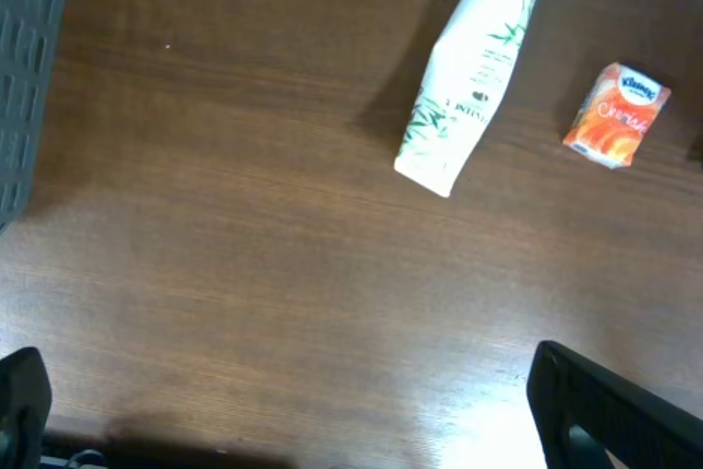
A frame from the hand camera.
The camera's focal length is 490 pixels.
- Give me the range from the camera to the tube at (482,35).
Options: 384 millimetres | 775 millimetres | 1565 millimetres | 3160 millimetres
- 384 millimetres
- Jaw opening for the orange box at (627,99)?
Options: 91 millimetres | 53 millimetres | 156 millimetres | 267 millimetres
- 53 millimetres
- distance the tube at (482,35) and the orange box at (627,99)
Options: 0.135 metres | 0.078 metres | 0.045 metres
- 0.135 metres
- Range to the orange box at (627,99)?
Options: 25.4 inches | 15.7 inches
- 15.7 inches
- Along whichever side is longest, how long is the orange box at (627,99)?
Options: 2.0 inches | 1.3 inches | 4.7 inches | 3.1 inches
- 3.1 inches
